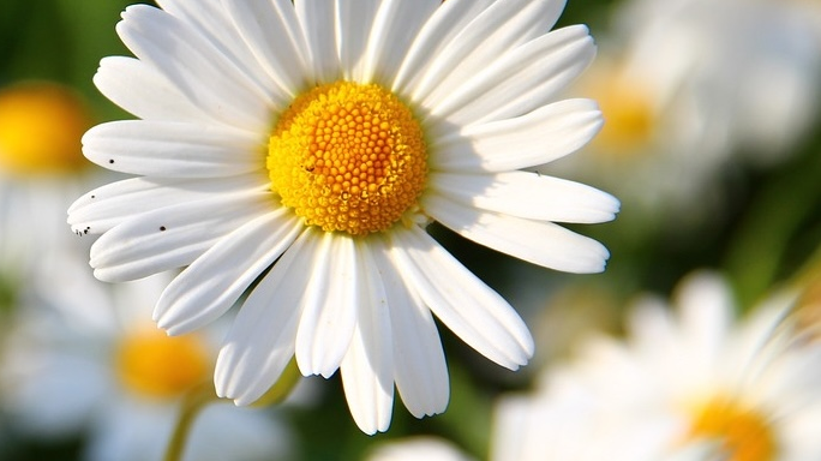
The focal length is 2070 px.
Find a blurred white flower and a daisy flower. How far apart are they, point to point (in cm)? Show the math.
Blurred white flower: at (133, 394), depth ≈ 30.1 cm
Daisy flower: at (342, 150), depth ≈ 17.5 cm
Gap in the image plane ≈ 4.0 cm
Depth gap = 30.1 - 17.5 = 12.6 cm
Total distance = √(gap in the image plane² + depth gap²) = √(4.0² + 12.6²) = 13.2 cm
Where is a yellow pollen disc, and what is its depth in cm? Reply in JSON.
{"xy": [348, 159], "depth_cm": 17.5}
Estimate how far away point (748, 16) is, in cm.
34.2
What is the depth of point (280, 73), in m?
0.18
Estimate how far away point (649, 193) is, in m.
0.36
